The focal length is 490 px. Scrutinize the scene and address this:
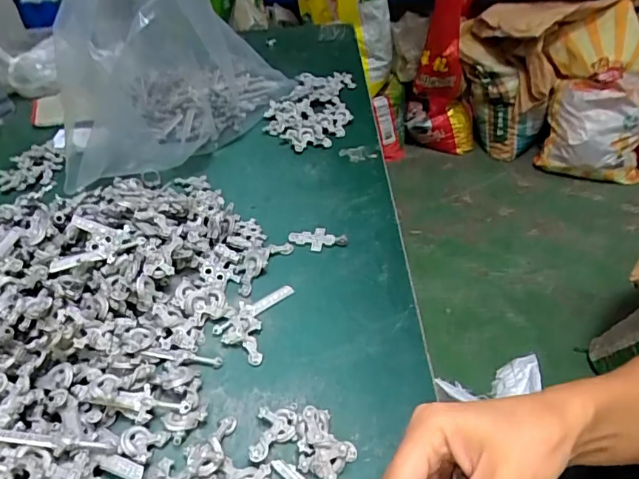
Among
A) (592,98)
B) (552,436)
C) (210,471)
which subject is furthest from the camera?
(592,98)

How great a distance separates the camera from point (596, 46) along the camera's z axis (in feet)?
5.63

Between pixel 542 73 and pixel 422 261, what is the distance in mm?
872

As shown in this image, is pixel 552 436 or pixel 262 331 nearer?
pixel 552 436

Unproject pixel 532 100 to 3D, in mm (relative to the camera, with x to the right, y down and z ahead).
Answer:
(808, -527, 1867)

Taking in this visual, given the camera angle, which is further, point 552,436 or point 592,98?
point 592,98

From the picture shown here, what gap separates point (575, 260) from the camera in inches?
59.77

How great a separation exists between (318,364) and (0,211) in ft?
1.17

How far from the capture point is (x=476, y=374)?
124.0 cm

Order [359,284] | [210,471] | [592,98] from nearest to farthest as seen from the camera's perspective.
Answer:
[210,471]
[359,284]
[592,98]

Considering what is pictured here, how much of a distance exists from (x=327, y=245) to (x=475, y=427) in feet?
0.87

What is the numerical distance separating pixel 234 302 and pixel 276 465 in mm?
153

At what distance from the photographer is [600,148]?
5.884 ft

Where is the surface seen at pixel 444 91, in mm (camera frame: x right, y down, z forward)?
(496, -590, 1955)

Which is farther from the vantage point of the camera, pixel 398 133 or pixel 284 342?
pixel 398 133

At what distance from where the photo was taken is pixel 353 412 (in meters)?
0.35

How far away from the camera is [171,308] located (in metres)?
0.41

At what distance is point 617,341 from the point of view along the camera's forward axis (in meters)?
1.15

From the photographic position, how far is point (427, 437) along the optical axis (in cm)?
24.5

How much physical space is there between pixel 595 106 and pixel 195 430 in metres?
1.91

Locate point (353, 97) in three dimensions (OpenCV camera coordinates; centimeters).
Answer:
(5.0, -21.1, 73.1)

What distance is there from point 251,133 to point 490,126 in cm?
154.2

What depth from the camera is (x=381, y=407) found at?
35.3cm
